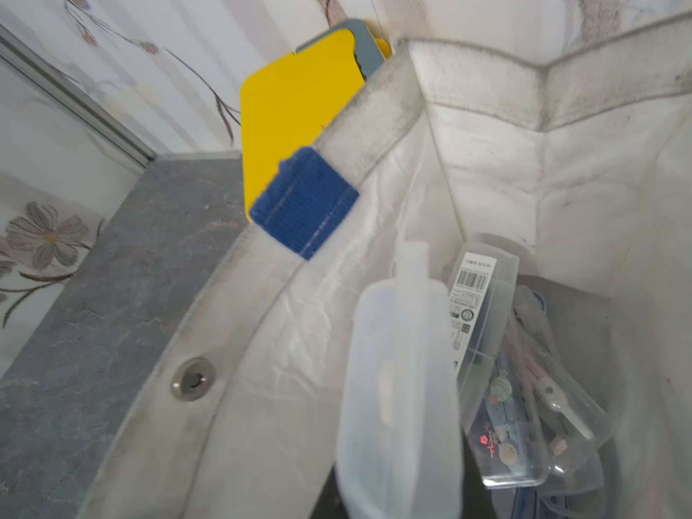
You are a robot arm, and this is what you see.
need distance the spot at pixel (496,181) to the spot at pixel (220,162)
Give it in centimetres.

60.4 cm

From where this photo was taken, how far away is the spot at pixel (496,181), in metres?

0.176 m

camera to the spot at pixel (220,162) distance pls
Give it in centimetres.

68.1 cm

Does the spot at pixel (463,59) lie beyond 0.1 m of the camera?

yes

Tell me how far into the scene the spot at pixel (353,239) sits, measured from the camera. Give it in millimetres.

177 mm

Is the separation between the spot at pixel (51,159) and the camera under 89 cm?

yes

